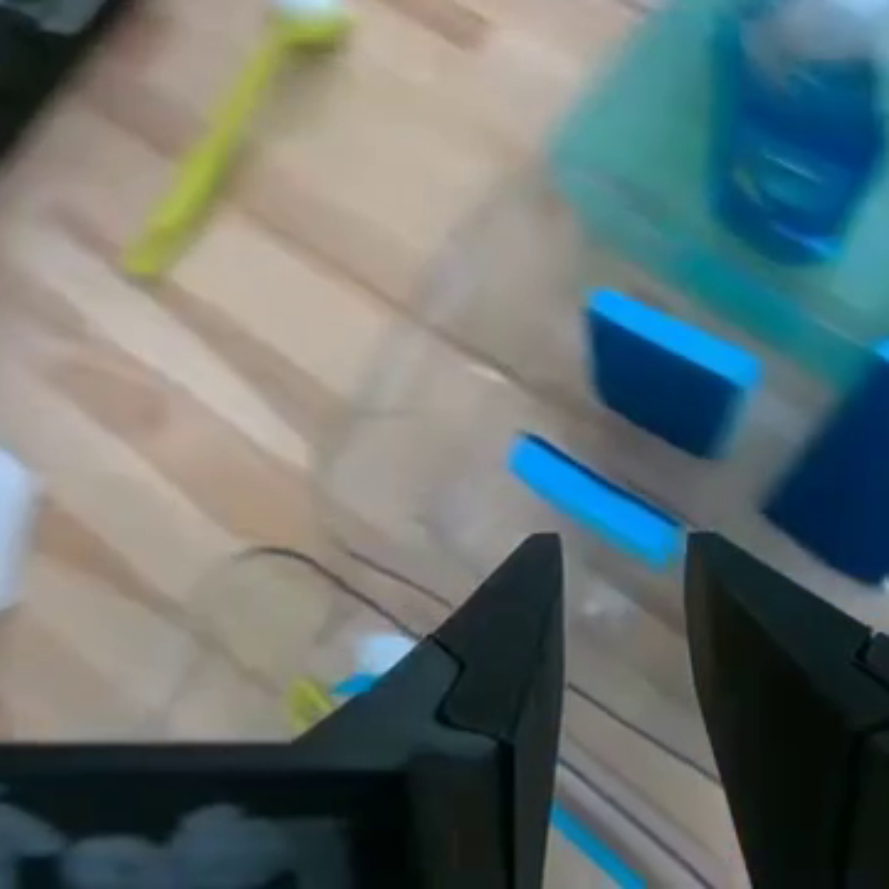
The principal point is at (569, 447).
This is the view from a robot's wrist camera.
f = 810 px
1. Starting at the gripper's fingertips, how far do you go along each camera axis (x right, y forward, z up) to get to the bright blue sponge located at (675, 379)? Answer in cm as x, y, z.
(3.2, 19.9, 4.2)
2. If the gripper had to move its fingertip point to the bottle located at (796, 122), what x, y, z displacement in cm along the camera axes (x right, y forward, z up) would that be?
(7.8, 19.6, 14.0)
